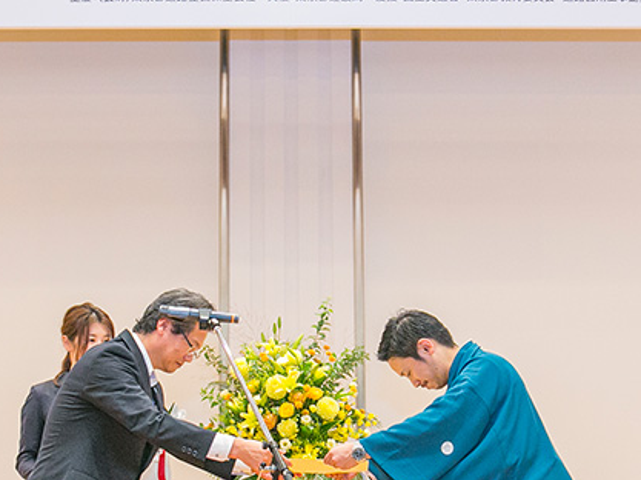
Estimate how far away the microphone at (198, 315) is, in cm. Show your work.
Opposite edges: (158, 313), (238, 321)
Physical span across the line of sight ≈ 19.1 cm
Span in the image = √((238 - 158)² + (321 - 313)²) = 80 px
Focal length ≈ 1120 px
Distance from the camera = focal length × physical span / span in the image = 1120 × 19.1 / 80 = 267.4 cm
